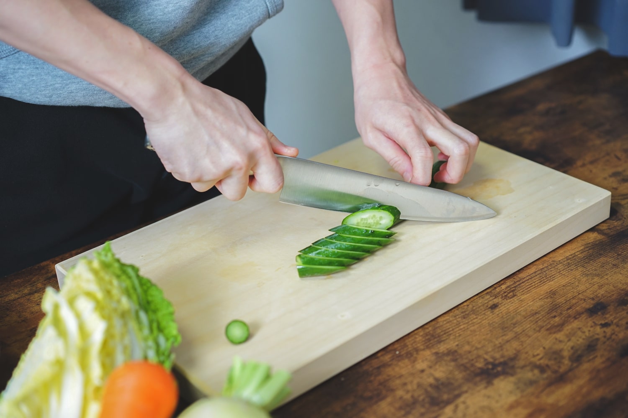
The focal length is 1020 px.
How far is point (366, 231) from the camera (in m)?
0.843
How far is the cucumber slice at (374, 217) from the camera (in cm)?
86.3
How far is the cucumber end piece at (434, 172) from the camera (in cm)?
94.1
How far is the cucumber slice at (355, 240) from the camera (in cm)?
83.7
